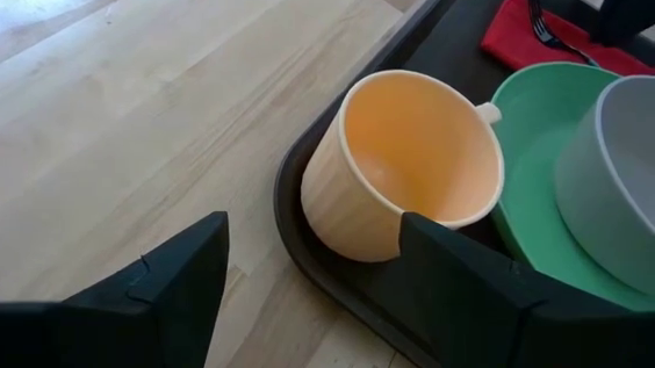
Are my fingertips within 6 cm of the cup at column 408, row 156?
nope

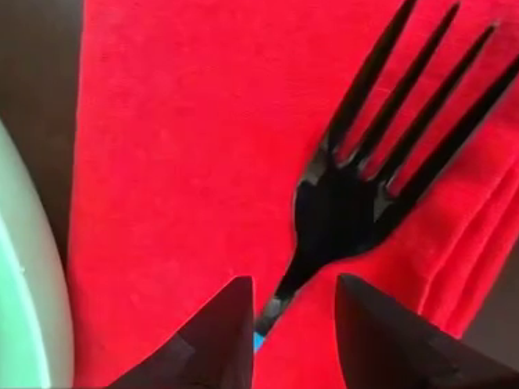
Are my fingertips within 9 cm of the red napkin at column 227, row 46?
yep

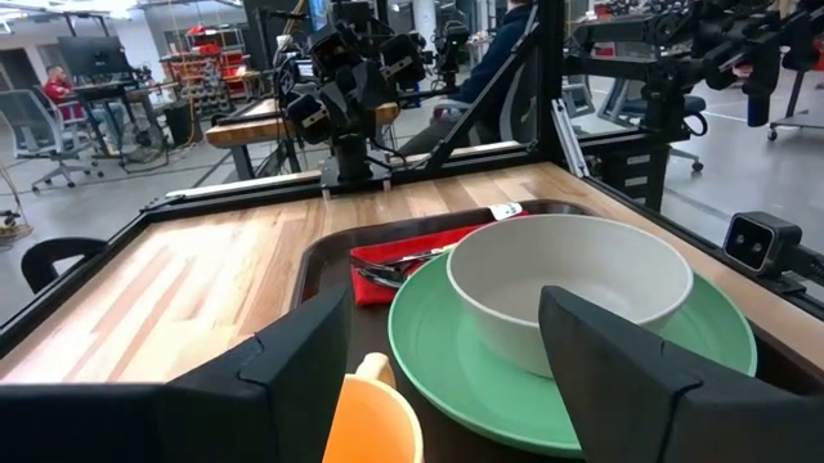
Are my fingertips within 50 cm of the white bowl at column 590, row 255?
yep

